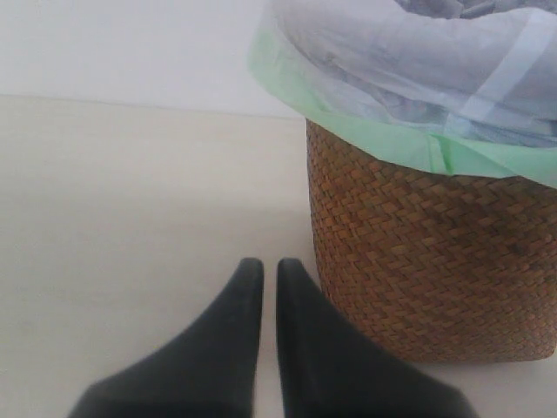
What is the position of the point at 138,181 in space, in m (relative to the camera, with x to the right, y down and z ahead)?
(-0.159, -0.009, 0.496)

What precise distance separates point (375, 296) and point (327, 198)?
7.1 centimetres

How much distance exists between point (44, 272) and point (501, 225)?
35.0cm

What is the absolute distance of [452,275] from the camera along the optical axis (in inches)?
9.41

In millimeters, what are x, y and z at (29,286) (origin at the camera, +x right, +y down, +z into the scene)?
(-203, 79, 355)

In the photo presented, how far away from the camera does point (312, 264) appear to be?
1.282ft

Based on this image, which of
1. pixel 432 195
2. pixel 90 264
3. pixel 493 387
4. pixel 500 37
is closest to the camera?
pixel 500 37

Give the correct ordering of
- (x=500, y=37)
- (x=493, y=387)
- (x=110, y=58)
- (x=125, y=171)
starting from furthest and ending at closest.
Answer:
(x=110, y=58) > (x=125, y=171) > (x=493, y=387) > (x=500, y=37)

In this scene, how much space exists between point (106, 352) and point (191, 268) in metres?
0.099

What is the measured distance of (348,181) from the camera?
249 millimetres

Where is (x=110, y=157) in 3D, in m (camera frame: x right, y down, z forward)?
(-0.207, -0.041, 0.538)

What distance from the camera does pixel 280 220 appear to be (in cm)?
44.6

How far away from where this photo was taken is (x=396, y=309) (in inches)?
10.75

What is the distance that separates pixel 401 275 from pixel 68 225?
12.83 inches

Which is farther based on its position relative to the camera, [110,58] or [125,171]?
[110,58]

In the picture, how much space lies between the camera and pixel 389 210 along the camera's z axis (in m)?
0.233

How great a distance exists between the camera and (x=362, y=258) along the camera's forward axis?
269 mm

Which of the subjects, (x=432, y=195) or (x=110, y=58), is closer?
(x=432, y=195)

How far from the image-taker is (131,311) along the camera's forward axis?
33.8cm

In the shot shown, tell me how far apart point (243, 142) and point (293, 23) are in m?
0.363

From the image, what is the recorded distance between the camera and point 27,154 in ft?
1.758

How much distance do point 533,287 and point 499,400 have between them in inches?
3.83

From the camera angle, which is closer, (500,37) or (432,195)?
(500,37)
